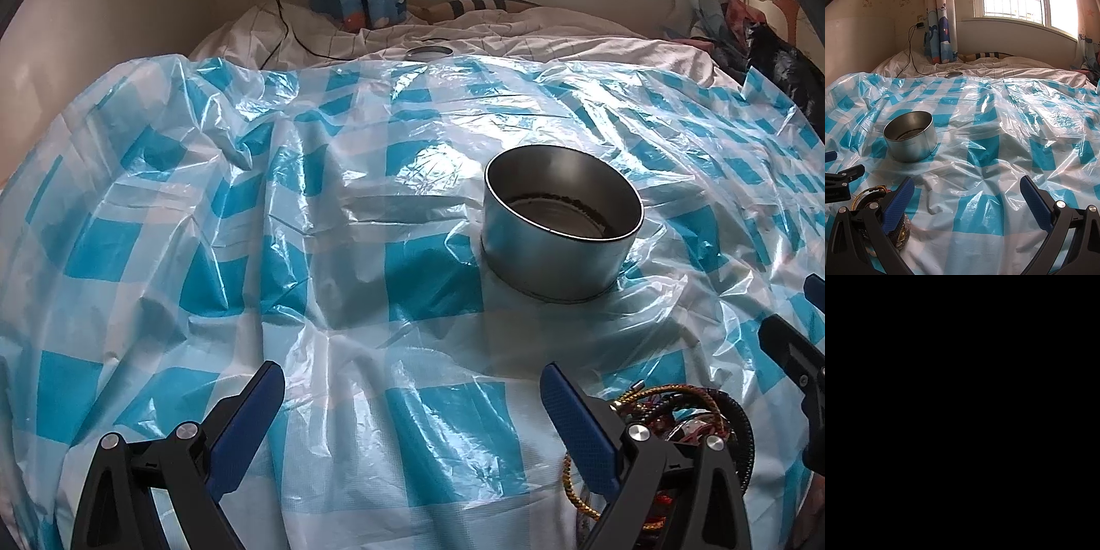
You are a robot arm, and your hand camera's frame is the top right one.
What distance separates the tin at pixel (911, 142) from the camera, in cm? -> 19.2 cm.
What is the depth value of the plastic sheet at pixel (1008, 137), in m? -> 0.210 m.
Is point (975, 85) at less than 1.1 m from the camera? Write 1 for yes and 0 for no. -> 1
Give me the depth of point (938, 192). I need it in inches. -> 6.3 in.
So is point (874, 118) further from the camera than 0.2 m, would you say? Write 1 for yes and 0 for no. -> 1
